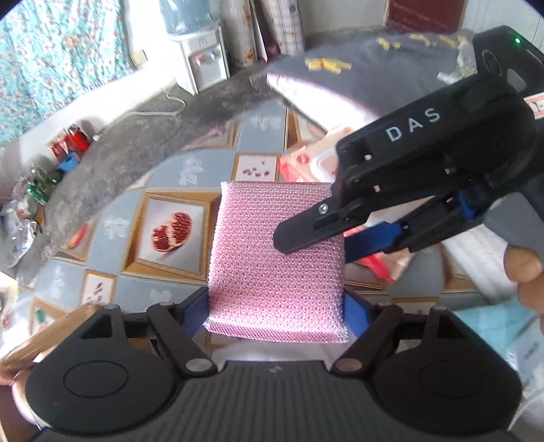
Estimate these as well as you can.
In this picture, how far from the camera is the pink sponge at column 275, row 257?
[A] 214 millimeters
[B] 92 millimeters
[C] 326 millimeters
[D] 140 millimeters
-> [D]
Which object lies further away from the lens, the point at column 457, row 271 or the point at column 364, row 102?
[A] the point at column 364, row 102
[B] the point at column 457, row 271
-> [A]
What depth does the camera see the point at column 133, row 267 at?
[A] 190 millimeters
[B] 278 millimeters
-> [B]
